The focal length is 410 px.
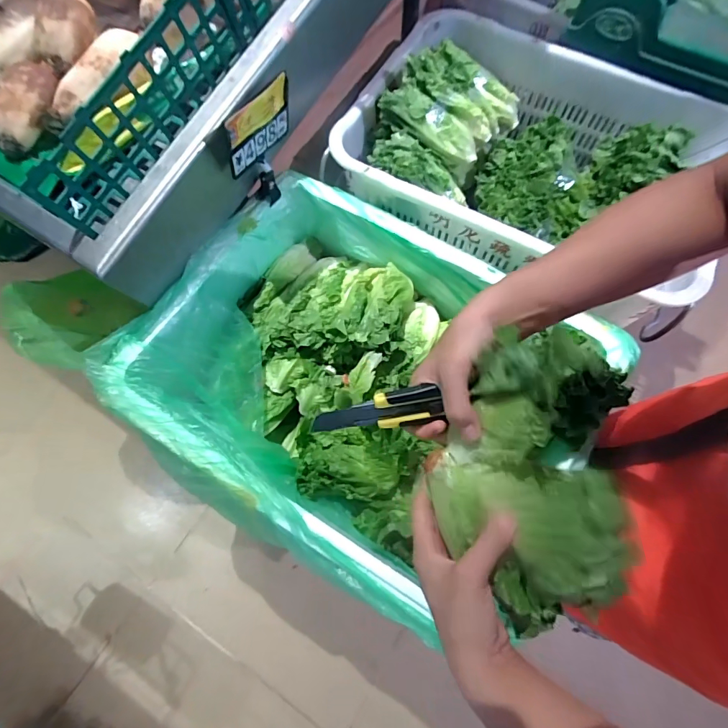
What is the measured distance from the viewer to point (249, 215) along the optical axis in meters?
0.624

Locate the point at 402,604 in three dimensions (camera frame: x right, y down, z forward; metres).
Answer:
(0.042, 0.265, 0.447)

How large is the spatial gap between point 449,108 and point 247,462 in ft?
2.067

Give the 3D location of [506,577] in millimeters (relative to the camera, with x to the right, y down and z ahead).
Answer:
(102, 153, 292)

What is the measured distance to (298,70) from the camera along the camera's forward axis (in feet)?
1.933

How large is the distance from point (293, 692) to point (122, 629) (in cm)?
44.6

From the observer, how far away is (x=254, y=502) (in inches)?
19.18

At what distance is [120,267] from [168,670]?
98.6 centimetres

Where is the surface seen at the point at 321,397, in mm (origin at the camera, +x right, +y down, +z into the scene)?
(-72, 56, 680)

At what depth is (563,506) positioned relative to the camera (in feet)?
0.967

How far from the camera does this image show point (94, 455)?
44.02 inches

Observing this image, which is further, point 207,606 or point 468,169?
point 207,606

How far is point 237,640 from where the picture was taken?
100.0cm

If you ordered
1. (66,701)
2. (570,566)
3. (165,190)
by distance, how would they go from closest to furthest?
(570,566) < (165,190) < (66,701)

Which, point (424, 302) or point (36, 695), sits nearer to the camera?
point (424, 302)

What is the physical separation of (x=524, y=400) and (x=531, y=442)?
0.099 feet

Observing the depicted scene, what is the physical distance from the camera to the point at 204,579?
1.035 metres

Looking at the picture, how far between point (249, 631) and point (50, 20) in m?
1.203

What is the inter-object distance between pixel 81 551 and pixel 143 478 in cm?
22.3

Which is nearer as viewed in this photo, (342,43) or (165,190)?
(165,190)

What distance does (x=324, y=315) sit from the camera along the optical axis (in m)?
0.669

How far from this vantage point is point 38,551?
1.048m

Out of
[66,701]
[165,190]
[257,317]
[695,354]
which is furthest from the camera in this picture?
[695,354]
